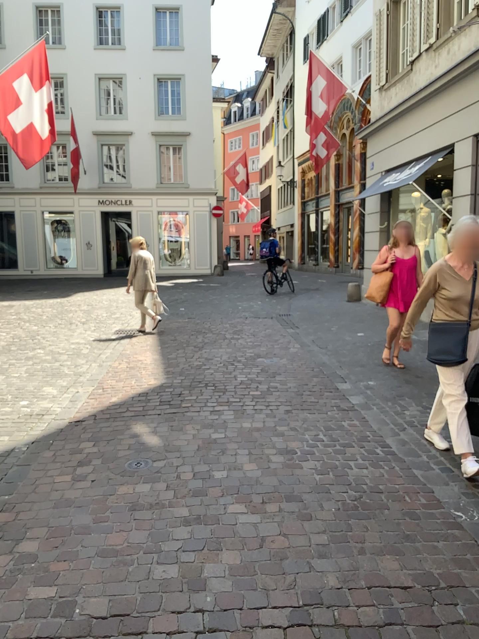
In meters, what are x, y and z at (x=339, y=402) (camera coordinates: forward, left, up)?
(4.95, -0.91, -0.78)

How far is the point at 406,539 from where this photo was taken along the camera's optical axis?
8.99ft

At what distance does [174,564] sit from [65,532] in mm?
688

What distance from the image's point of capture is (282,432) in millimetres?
4188

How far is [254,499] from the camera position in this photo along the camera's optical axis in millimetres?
3107

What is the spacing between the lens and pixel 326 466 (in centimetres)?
357

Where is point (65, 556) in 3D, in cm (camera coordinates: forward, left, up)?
(260, 85, -116)

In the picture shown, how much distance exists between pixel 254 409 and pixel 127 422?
110cm

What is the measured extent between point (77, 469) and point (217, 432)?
1102 mm

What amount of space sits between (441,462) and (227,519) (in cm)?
169

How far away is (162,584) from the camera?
237 cm

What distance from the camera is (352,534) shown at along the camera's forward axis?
2764mm

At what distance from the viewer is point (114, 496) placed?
3.17 metres

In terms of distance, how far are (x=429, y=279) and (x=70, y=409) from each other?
3.23 m

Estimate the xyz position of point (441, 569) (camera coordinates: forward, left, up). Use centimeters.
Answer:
(250, -94, -117)

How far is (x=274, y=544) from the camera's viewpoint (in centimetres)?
266

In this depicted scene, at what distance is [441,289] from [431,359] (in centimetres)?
48

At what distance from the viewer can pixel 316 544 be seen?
8.74 ft
